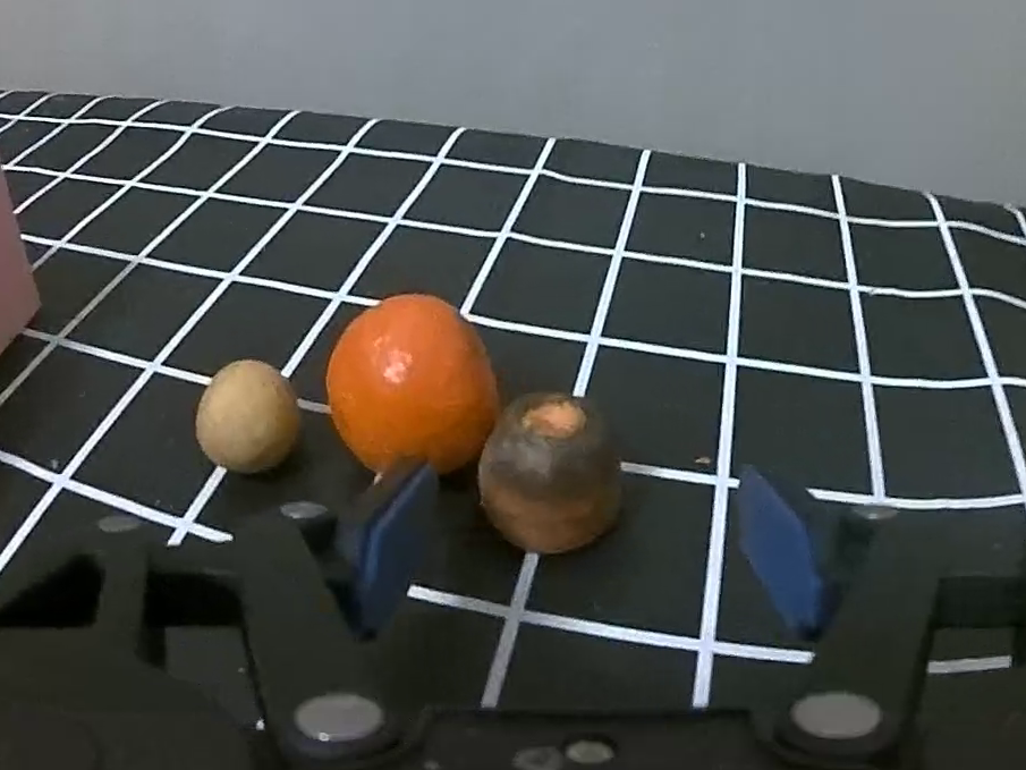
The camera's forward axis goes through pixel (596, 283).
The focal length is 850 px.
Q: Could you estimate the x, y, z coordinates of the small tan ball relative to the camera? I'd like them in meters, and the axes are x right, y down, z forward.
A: -0.074, 0.030, 0.171
